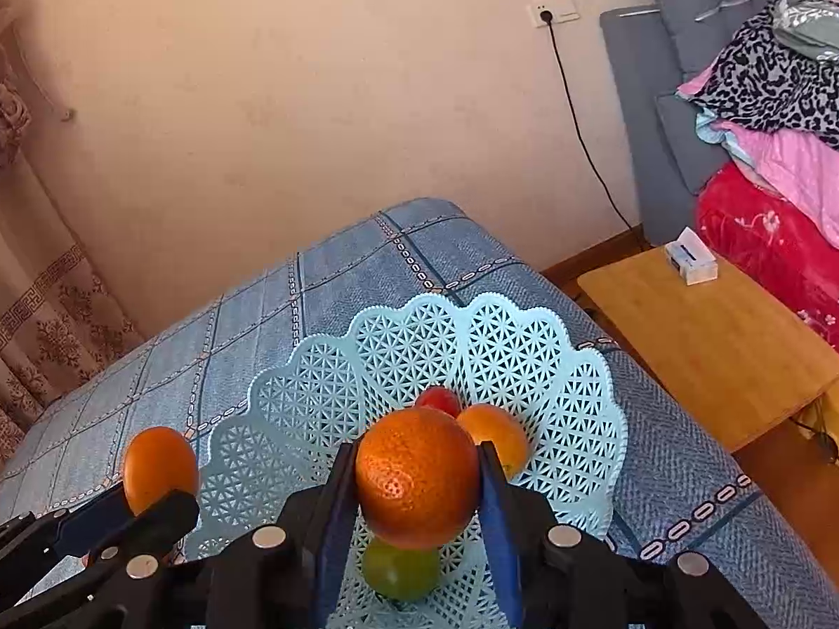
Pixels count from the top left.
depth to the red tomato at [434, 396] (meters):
0.24
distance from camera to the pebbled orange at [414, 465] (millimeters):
101
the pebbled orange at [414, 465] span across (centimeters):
3
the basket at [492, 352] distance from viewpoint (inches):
10
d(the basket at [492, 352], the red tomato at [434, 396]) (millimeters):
42
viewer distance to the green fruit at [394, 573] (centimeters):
16
